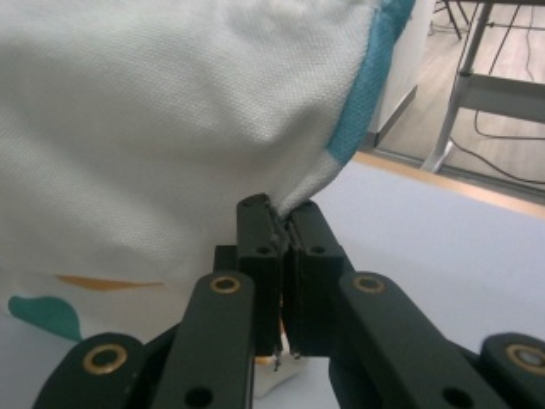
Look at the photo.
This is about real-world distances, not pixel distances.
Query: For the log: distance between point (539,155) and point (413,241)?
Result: 185.3 centimeters
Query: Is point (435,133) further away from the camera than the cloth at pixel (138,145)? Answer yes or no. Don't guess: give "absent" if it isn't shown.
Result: yes
